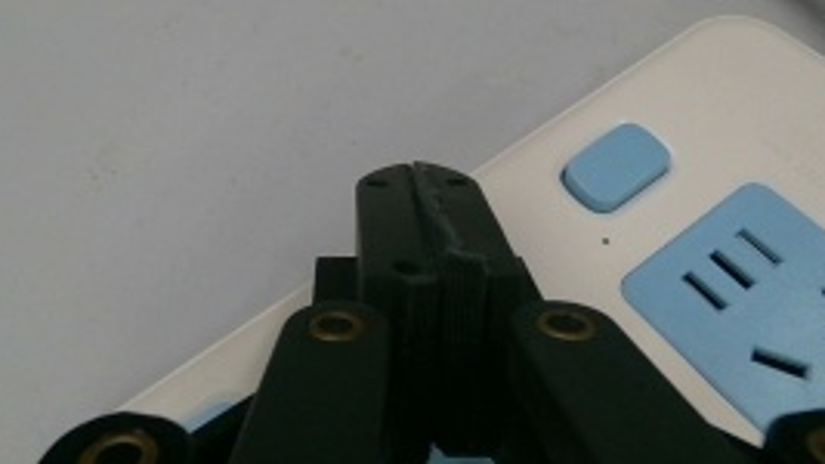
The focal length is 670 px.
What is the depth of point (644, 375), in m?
0.064
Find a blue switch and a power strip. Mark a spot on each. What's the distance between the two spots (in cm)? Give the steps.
Blue switch: pixel (622, 165), depth ≈ 11.1 cm
Power strip: pixel (733, 202), depth ≈ 10.7 cm
Difference in the image plane ≈ 1.7 cm
Depth difference = 11.1 − 10.7 = 0.4 cm
Total distance = √(difference in the image plane² + depth difference²) = √(1.7² + 0.4²) = 1.7 cm
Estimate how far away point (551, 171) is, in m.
0.113
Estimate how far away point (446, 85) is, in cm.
16.1
